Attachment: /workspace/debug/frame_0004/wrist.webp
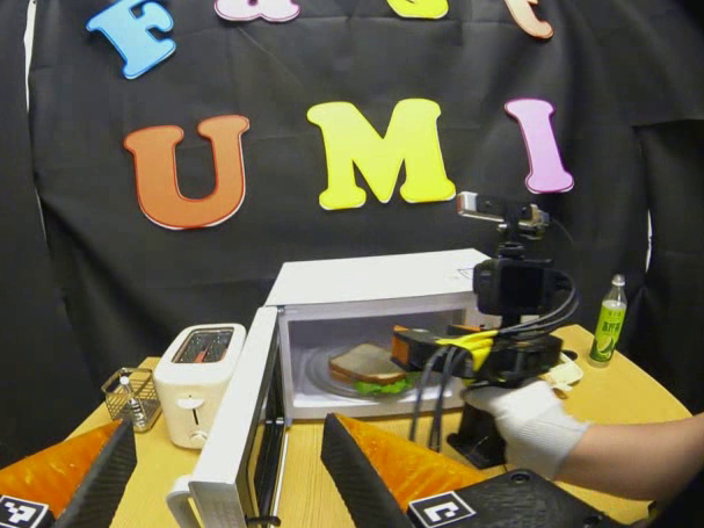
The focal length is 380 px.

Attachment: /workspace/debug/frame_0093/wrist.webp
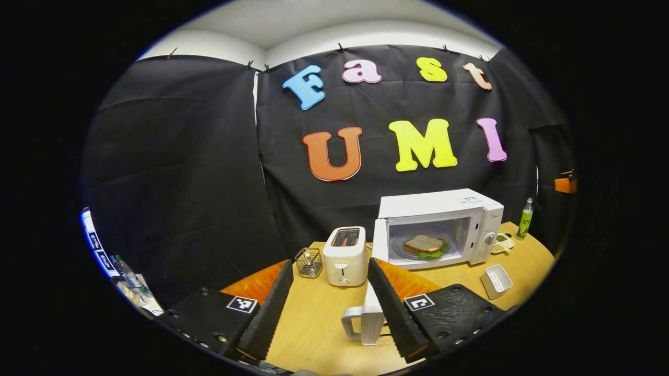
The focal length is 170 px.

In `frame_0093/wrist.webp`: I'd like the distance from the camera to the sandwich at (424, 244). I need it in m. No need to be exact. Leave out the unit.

0.48

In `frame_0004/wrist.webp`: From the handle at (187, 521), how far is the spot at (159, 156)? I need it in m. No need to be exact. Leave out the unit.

0.79

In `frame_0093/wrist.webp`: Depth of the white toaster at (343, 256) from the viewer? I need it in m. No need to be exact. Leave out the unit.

0.41

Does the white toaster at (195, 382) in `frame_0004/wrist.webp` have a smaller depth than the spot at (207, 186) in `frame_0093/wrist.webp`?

yes

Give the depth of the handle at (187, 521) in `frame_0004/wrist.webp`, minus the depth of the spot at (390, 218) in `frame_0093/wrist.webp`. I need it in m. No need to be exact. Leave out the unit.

-0.23

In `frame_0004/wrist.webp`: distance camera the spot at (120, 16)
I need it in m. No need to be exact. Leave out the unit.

0.61

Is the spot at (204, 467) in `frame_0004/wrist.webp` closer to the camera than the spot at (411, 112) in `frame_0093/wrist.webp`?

yes

